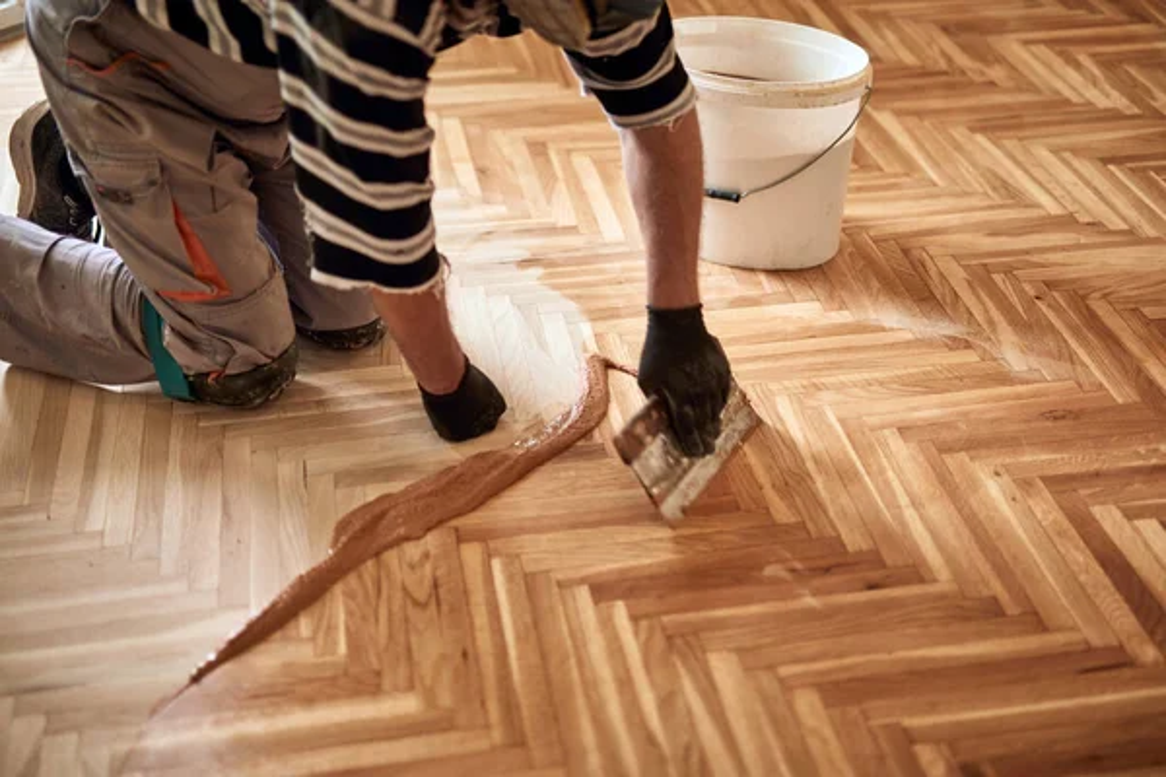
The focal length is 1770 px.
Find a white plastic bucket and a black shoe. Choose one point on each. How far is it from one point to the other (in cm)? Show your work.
White plastic bucket: at (774, 136), depth: about 235.4 cm
Black shoe: at (47, 177), depth: about 223.8 cm
Difference across the image: about 93.2 cm
Depth difference = 235.4 - 223.8 = 11.6 cm
Total distance = sqrt(difference across the image^2 + depth difference^2) = sqrt(93.2^2 + 11.6^2) = 93.9 cm
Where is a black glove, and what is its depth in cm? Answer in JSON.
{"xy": [686, 375], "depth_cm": 201.7}
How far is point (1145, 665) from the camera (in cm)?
187.4
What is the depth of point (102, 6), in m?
1.879
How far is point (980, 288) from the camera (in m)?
2.444
